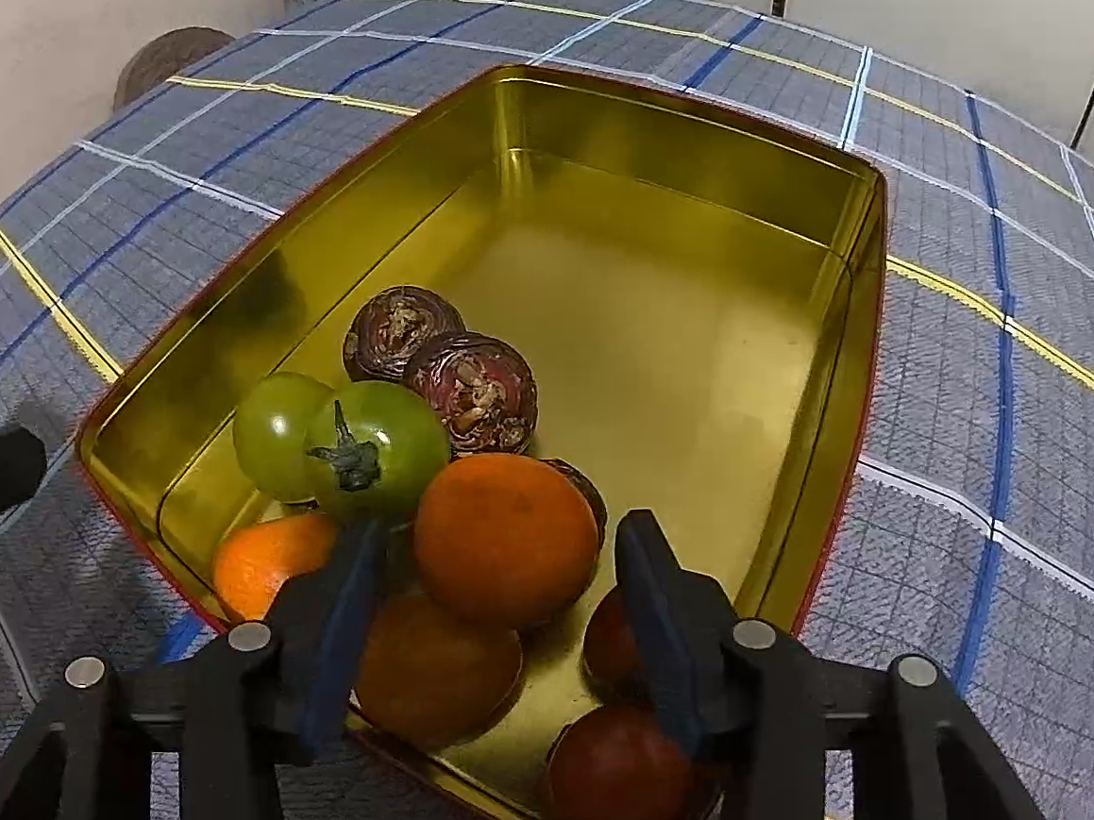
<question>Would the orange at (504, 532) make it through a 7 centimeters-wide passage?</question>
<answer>Yes</answer>
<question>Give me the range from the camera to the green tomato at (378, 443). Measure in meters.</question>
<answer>0.124 meters or so.</answer>
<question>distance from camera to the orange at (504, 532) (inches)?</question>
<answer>Depth: 4.2 inches.</answer>
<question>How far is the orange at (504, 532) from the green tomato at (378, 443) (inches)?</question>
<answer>roughly 1.4 inches</answer>
